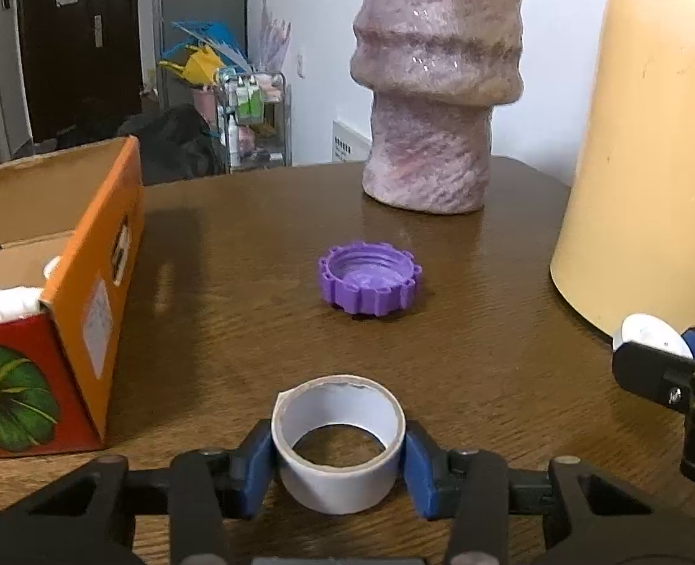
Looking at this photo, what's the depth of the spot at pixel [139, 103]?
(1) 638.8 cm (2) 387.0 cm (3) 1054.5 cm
2
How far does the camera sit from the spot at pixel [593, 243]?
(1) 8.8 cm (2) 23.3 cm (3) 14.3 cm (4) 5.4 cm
2
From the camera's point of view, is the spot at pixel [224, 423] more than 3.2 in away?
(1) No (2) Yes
2
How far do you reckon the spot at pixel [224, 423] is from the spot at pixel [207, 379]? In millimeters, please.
28 mm
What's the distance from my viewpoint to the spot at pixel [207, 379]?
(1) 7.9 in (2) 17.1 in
1
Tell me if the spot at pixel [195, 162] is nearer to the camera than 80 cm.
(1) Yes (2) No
2
